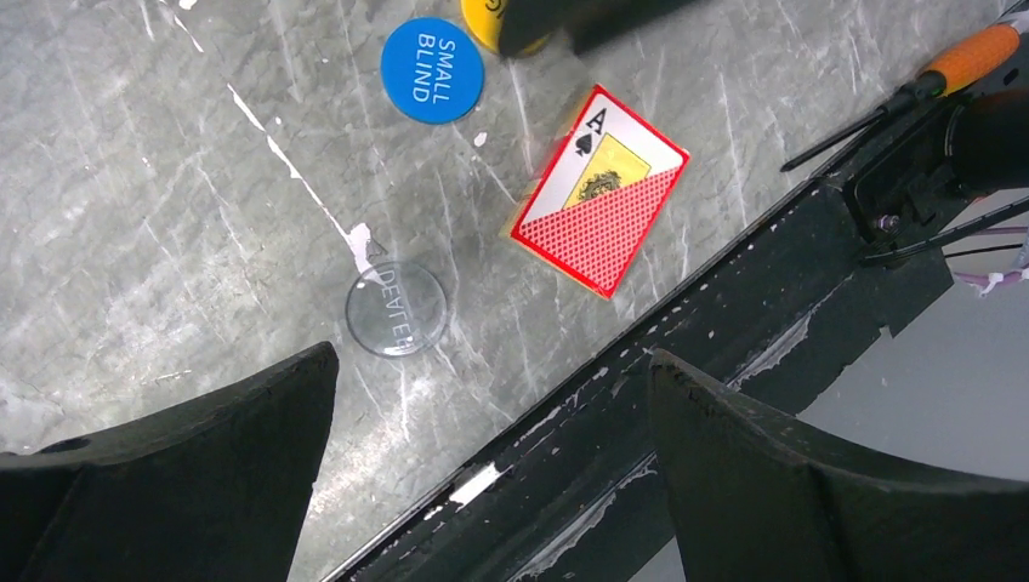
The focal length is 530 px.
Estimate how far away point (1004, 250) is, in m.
0.378
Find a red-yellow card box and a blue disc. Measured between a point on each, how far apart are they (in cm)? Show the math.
Red-yellow card box: at (598, 192), depth ≈ 26.9 cm
Blue disc: at (432, 69), depth ≈ 25.5 cm
Difference across the image ≈ 10.1 cm
Depth difference = 26.9 − 25.5 = 1.4 cm
Distance = √(difference across the image² + depth difference²) = √(10.1² + 1.4²) = 10.2 cm
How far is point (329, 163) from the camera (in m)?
0.251
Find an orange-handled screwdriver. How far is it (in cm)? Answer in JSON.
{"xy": [959, 68], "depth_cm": 33.3}
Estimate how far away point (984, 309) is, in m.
0.378
